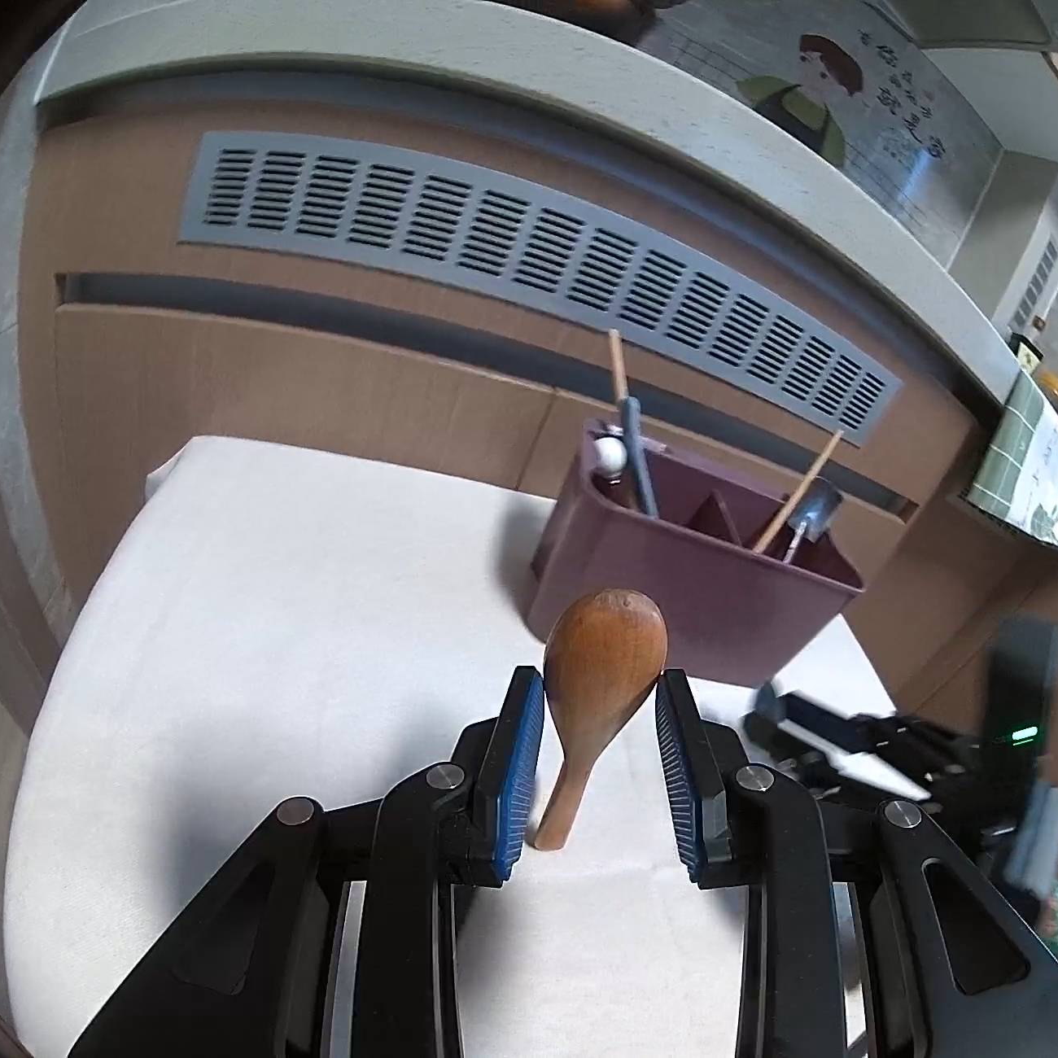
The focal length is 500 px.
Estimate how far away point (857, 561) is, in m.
0.54
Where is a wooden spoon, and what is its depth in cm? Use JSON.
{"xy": [605, 652], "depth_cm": 11.5}
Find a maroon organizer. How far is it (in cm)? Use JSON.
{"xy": [741, 611], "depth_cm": 27.4}
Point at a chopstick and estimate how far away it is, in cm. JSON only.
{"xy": [800, 490], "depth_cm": 31.7}
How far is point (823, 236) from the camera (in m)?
0.27
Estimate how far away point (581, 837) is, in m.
0.20
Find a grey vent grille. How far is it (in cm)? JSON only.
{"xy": [479, 229], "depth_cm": 25.7}
